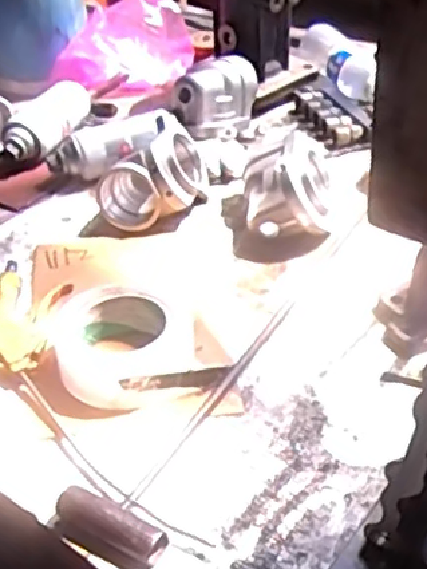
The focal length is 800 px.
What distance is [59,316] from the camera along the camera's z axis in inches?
29.48

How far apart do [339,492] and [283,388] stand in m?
0.12

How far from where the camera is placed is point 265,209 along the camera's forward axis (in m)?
0.84

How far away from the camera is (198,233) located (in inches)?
34.63

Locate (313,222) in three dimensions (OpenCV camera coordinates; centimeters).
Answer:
(10.7, -6.5, 84.6)

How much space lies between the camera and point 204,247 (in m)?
0.86

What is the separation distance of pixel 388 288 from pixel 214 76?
389 millimetres

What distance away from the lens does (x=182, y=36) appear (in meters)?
1.19

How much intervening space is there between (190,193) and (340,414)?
1.106ft

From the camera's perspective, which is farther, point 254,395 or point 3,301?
point 3,301

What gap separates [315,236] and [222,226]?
11.2cm

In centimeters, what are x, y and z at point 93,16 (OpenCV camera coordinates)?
(-18.8, -41.7, 124.2)

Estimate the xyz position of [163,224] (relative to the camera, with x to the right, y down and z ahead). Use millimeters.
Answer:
(-54, -66, 876)

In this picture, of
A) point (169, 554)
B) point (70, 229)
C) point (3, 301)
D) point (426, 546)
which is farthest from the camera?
point (70, 229)

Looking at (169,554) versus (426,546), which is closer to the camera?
(426,546)

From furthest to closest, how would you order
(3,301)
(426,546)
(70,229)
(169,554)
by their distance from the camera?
(70,229) > (3,301) > (169,554) > (426,546)

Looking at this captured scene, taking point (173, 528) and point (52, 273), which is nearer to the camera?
point (173, 528)

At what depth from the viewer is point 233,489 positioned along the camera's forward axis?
1.975 ft

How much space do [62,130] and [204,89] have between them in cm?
20.1

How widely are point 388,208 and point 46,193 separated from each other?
2.469 feet

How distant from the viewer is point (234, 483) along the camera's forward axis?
1.991ft

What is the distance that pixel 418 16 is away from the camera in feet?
0.74

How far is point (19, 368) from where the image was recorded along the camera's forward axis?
700 millimetres
